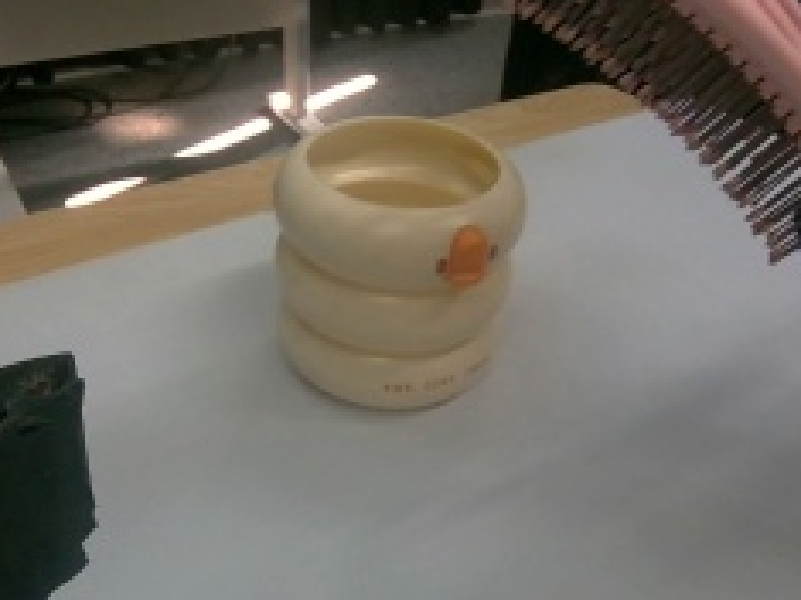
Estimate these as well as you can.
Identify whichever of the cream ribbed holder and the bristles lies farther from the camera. cream ribbed holder
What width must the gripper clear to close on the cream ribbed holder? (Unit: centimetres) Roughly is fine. 9
